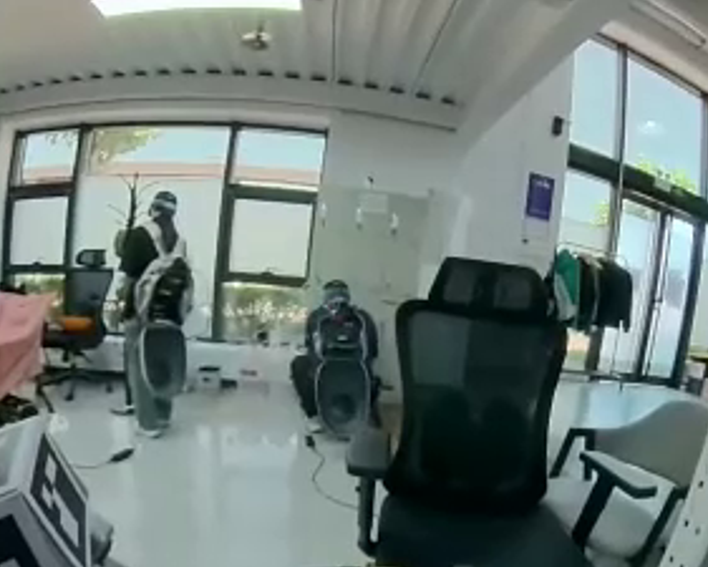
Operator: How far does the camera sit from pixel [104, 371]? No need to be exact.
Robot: 316 centimetres
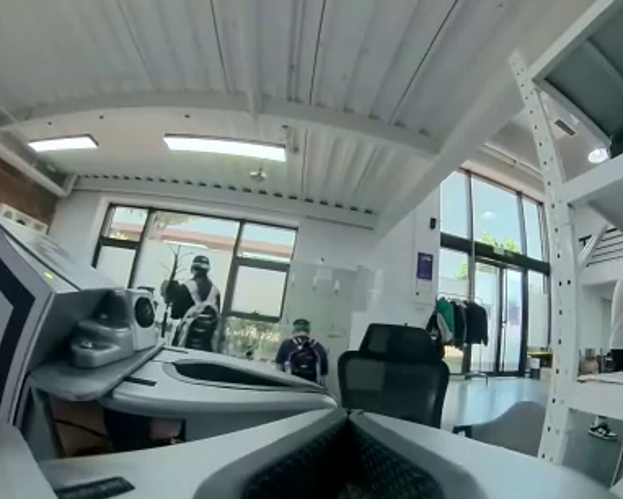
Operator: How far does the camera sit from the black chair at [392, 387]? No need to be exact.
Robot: 93 centimetres
